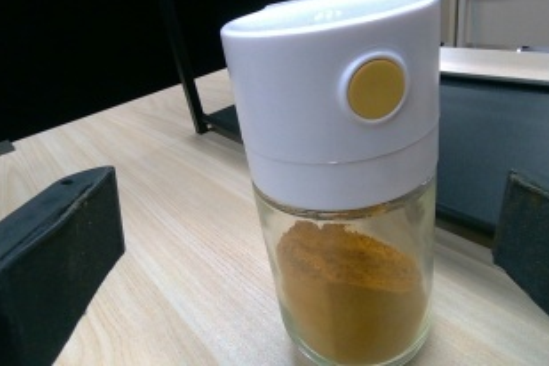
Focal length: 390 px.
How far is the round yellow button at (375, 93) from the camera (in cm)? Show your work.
Physical size ≈ 1.4 cm
Opposite edges: (375, 59), (375, 118)
Size in the image = 118 - 59 = 59 px
Depth = focal length * physical size / size in the image = 390 * 1.4 / 59 = 9.3 cm
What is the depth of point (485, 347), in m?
0.151
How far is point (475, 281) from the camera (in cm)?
18.0
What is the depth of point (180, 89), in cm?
55.4
